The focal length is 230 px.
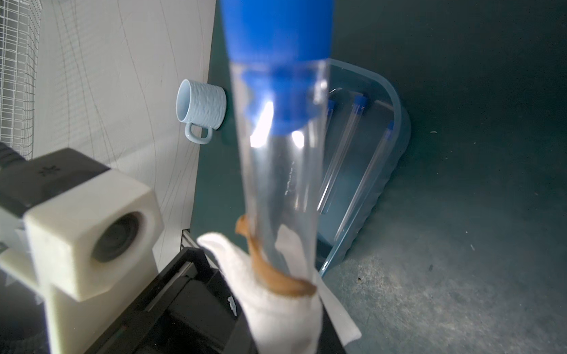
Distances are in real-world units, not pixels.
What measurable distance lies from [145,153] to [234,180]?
0.867 feet

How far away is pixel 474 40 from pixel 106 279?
319 mm

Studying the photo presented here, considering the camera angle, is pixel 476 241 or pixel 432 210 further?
pixel 432 210

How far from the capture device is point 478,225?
0.692ft

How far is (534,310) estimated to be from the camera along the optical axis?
186mm

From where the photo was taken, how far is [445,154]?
0.229m

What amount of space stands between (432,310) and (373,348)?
3.34 inches

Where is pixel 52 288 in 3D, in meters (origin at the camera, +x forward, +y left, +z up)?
(0.079, 0.080, -0.036)

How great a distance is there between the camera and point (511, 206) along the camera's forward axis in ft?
0.644

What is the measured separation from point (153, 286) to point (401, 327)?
9.99 inches

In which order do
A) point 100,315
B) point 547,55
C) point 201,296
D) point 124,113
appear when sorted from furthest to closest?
point 124,113
point 547,55
point 201,296
point 100,315

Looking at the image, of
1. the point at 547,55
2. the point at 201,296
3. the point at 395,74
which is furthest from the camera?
the point at 395,74

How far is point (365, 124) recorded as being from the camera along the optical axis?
28.4 centimetres

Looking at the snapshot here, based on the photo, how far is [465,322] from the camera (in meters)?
0.216

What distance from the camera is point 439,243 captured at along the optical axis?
0.759ft

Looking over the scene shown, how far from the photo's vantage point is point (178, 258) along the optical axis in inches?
5.36

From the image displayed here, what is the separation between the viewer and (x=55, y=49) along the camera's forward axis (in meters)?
0.442

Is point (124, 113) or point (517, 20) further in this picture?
point (124, 113)

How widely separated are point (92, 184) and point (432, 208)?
269 mm

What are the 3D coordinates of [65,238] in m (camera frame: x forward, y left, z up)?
(0.067, 0.064, -0.017)

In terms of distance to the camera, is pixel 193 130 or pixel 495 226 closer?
pixel 495 226

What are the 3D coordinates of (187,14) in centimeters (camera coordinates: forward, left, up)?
(58.2, 25.4, 40.2)

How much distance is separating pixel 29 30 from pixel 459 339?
776mm
